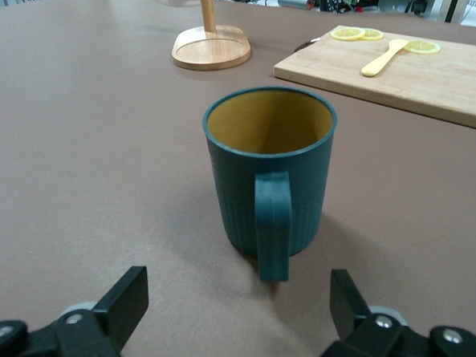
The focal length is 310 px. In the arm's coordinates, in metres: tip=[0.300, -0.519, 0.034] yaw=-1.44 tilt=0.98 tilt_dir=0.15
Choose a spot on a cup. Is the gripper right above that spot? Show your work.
Cup: at (269, 176)
Spot straight below the gripper: (245, 321)
Gap right in the image ~ 0.018 m
Gap up in the image ~ 0.035 m
Image right, in the arm's axes = (cos(yaw), sin(yaw)) = (cos(-1.44), sin(-1.44)) = (0.130, -0.991)
Image up, in the arm's axes = (-sin(yaw), cos(yaw)) = (0.991, 0.130)
Move = gap right * image right + gap up * image up = 0.018 * (0.130, -0.991) + 0.035 * (0.991, 0.130) = (0.037, -0.013) m
Goal = tip + move = (0.300, -0.519) + (0.037, -0.013) = (0.337, -0.532) m
Length of the move = sqrt(0.037**2 + (-0.013)**2) = 0.039 m
Lined up (within 0.02 m)? 0.039 >= 0.02, so no
